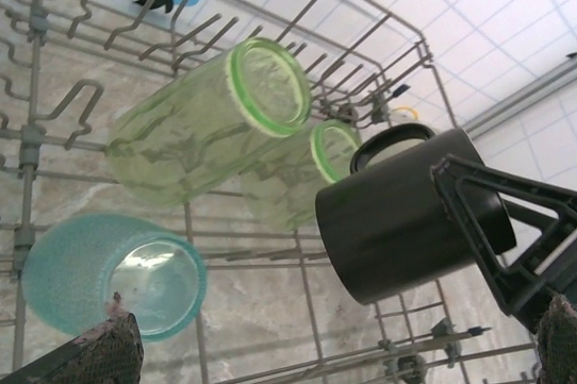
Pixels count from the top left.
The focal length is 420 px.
(1) How far do the fingertips need to slide left or right to match up with the dish rack seen at column 80, row 60 in cm? A rough figure will do.
Solution: 23 centimetres to the left
(2) how far do the fingers have to go forward to get to the black mug seen at column 391, row 236
I need it in cm. A rough figure will do.
Solution: around 12 centimetres
(3) Can you confirm the black mug seen at column 391, row 236 lies to the right of the end effector? (yes/no)
Solution: yes
